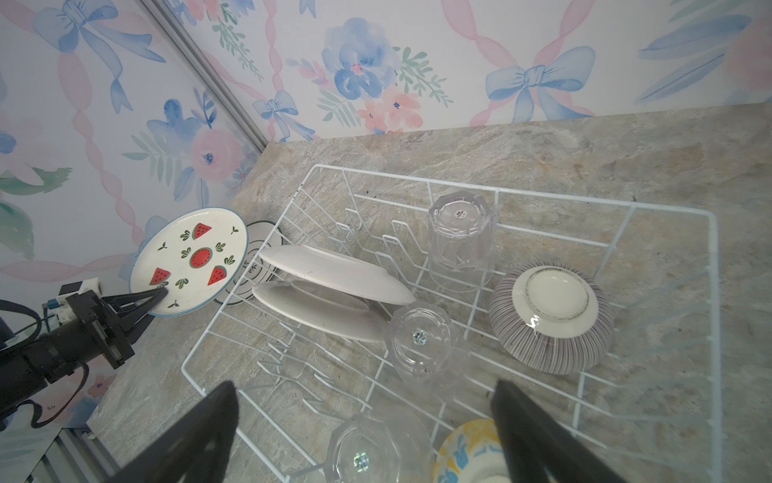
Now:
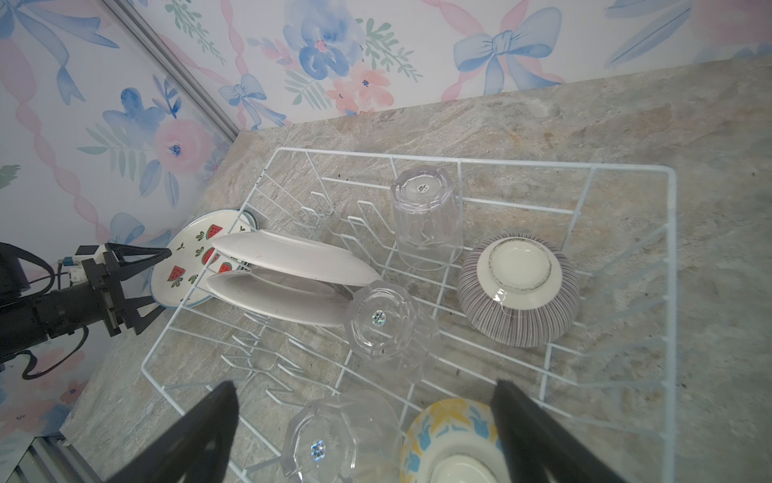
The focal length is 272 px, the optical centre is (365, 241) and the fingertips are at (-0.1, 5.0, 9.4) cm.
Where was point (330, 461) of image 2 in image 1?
[373, 474]
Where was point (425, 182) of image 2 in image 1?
[463, 208]
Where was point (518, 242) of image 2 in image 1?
[555, 271]
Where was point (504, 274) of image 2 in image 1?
[541, 302]
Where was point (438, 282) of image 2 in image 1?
[467, 304]
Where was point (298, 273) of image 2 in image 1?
[342, 289]
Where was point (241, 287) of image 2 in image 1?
[282, 297]
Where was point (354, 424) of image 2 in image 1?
[395, 439]
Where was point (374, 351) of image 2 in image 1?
[415, 370]
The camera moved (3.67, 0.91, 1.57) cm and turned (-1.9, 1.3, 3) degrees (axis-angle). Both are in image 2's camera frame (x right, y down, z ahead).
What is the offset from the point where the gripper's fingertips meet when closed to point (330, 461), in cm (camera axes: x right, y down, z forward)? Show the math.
Match in image 1: (373, 474)
Lens distortion: small
Corrected for the turn = (373, 474) rotated by (1.9, -1.3, -3) degrees = (378, 458)
Disparity in x = 378 − 330 = 48 px
Pixels from centre = 378 − 365 = 13 px
Depth = (focal length × move right − pixels from centre × move ahead) / disparity = (272 × 3.67 − 13 × 1.57) / 48 = (998.24 − 20.41) / 48 = 977.83 / 48 = 20.4 cm
Right of the camera ≈ -2.6 cm
Down from the camera ≈ 15.5 cm
Offset = (right, down, depth) − fingertips = (-2.6, 15.5, 20.4) − (-0.1, 5.0, 9.4) = (-2.5, 10.5, 11.0) cm
Would closing now pinch that exact spot? no
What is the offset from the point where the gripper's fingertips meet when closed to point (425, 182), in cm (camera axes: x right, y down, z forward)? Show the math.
Match in image 1: (463, 208)
Lens distortion: small
Corrected for the turn = (463, 208) rotated by (1.9, -1.3, -3) degrees = (454, 194)
Disparity in x = 454 − 425 = 29 px
Pixels from centre = 454 − 365 = 89 px
Depth = (focal length × move right − pixels from centre × move ahead) / disparity = (272 × 3.67 − 89 × 1.57) / 29 = (998.24 − 139.73) / 29 = 858.51 / 29 = 29.6 cm
Right of the camera ≈ 6.6 cm
Down from the camera ≈ -6.1 cm
Offset = (right, down, depth) − fingertips = (6.6, -6.1, 29.6) − (-0.1, 5.0, 9.4) = (6.7, -11.1, 20.2) cm
Would closing now pinch that exact spot? no
